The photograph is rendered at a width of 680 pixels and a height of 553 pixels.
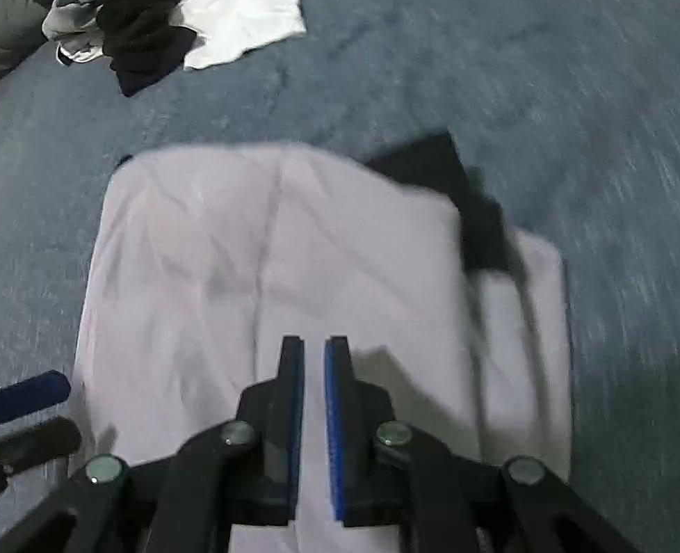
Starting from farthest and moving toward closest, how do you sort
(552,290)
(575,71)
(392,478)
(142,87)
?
(142,87) → (575,71) → (552,290) → (392,478)

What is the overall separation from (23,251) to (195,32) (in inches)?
11.58

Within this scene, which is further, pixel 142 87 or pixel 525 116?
pixel 142 87

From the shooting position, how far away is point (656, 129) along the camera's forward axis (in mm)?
192

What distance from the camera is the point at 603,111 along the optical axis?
0.688ft

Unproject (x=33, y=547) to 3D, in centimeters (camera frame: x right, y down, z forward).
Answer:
(-4.7, 4.5, 4.5)

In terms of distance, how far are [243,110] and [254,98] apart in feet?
0.043

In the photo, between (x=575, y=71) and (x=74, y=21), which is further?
(x=74, y=21)

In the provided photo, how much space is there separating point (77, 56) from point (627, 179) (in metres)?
0.723

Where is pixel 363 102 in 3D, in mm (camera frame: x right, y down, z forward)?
(18, -118, 275)

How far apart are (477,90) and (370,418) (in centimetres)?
23.6

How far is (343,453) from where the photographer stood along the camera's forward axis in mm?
77

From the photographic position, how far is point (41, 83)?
561 mm

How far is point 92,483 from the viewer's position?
0.194ft

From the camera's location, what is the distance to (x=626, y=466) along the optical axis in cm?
14.4

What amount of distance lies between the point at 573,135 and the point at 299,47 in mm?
236

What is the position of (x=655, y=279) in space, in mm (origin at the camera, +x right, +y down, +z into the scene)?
(155, 5, 168)

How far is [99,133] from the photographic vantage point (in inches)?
14.49

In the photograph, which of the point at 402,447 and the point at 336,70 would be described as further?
the point at 336,70

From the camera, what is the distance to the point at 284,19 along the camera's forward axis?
1.150ft

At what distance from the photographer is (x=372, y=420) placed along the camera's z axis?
0.087 metres

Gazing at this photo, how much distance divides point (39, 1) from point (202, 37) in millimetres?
484

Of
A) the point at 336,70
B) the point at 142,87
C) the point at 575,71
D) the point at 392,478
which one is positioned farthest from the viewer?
the point at 142,87
